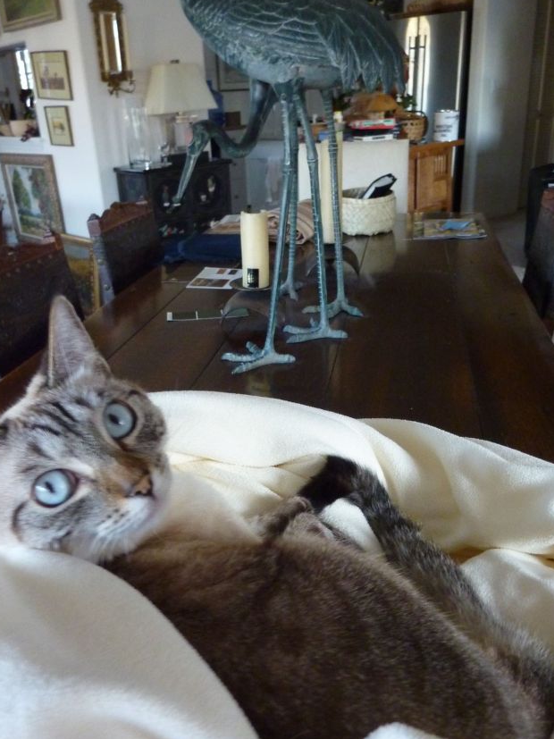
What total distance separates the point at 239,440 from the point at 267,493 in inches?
2.9

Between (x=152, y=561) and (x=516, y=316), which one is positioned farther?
(x=516, y=316)

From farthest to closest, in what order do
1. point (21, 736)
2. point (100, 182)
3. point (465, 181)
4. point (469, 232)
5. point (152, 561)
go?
point (465, 181) → point (100, 182) → point (469, 232) → point (152, 561) → point (21, 736)

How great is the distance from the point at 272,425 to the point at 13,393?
0.58 metres

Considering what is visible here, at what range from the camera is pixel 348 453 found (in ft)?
2.40

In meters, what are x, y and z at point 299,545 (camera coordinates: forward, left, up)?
(0.63, -0.02, -0.19)

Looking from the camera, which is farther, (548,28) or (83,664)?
(548,28)

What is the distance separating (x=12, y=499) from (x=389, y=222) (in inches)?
68.2

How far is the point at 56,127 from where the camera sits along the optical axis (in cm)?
385

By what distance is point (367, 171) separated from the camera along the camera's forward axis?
100 inches

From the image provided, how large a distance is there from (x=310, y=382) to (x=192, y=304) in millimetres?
549

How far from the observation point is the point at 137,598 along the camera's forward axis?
451mm

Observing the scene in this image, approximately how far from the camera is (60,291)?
5.01ft

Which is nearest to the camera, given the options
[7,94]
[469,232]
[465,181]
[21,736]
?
[21,736]

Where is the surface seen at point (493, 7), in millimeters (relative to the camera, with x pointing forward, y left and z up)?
(5259, -1806, 3018)

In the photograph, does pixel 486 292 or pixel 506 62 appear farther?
pixel 506 62

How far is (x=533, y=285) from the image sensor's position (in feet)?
5.77

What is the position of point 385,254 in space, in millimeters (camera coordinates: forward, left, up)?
(1860, -328, 347)

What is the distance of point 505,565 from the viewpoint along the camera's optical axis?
2.24 feet

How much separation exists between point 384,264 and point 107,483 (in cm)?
132

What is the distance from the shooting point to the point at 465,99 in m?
5.80

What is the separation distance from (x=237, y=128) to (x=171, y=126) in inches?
55.1

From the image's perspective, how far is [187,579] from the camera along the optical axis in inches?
22.1
